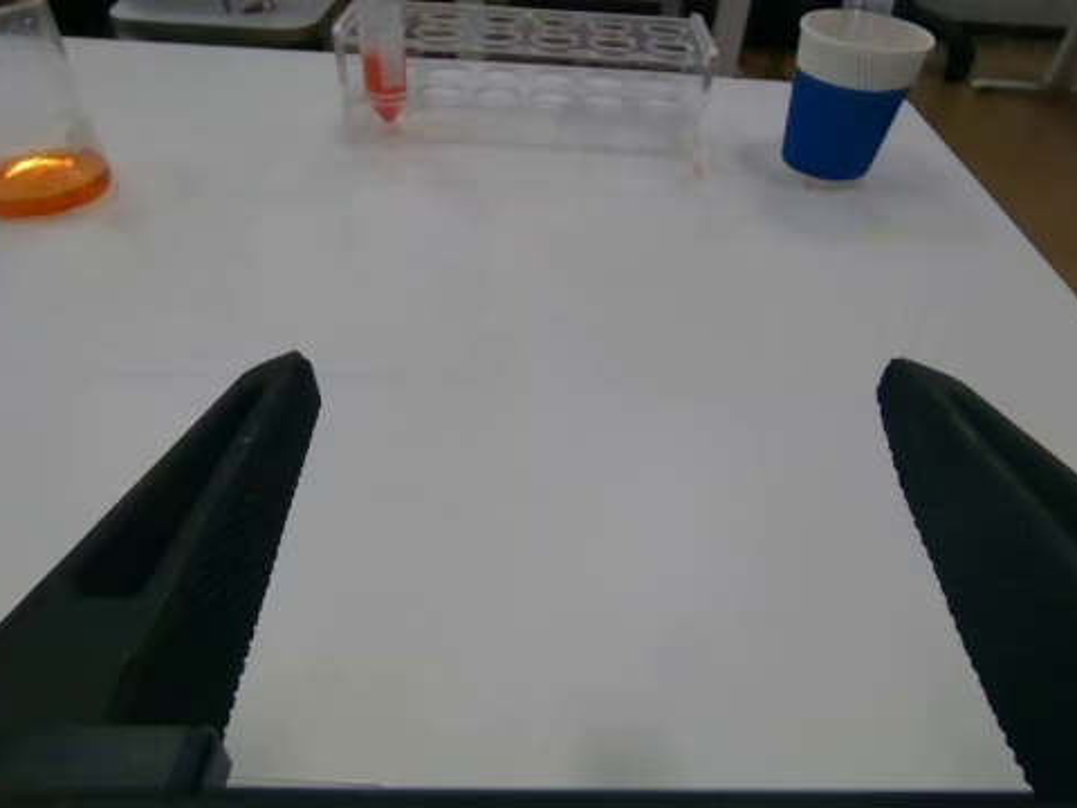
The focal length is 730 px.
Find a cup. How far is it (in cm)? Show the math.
Location: (871, 59)
Edges: (794, 88), (900, 103)
Span in the image = sqrt((900 - 794)**2 + (103 - 88)**2) = 107 px
Real span ~ 6.4 cm
Distance = focal length * real span / span in the image = 730 * 6.4 / 107 = 43.7 cm
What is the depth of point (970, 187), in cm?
49.3
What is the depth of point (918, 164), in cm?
51.6
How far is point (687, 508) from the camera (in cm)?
28.7
